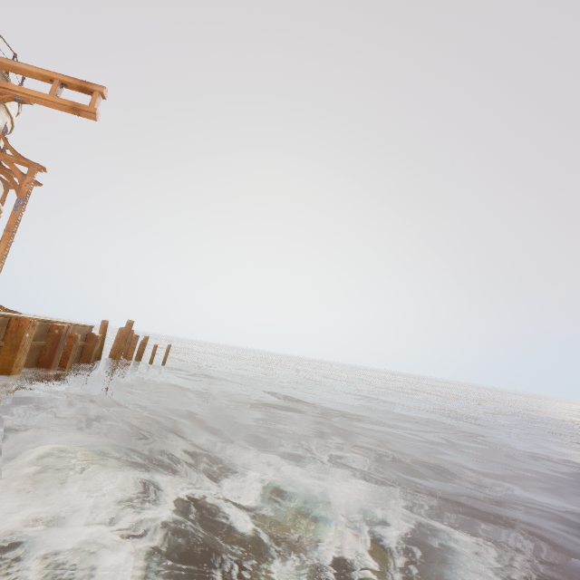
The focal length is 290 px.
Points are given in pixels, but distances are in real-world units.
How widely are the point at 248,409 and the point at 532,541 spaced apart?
9519mm

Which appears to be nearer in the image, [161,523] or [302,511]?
[161,523]

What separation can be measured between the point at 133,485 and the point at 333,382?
3229cm

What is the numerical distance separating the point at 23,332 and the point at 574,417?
5734 cm

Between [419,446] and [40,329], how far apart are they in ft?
42.6

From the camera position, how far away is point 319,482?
20.3 ft

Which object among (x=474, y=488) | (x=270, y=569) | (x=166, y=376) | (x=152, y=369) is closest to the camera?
(x=270, y=569)

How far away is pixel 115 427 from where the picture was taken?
7.59 meters

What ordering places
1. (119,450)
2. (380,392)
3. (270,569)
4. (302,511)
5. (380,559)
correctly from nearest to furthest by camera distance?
1. (270,569)
2. (380,559)
3. (302,511)
4. (119,450)
5. (380,392)

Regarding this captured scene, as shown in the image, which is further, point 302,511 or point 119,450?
point 119,450

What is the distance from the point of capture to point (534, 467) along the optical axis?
10.3 m

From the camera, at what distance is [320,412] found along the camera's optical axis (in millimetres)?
14156

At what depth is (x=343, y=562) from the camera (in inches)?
119

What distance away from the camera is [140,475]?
5289 millimetres

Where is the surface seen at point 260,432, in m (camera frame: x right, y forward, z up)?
(-0.93, 9.18, -4.52)

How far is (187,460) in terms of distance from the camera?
6223 millimetres

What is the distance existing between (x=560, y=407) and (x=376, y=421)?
285ft

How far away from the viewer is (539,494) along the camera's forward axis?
7.59 m

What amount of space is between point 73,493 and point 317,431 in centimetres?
828

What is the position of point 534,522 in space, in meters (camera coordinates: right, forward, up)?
(4.96, 5.89, -4.72)

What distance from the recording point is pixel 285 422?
11000 millimetres

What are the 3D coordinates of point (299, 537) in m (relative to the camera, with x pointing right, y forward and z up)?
(0.11, 3.48, -2.97)

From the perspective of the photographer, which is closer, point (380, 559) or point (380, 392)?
point (380, 559)
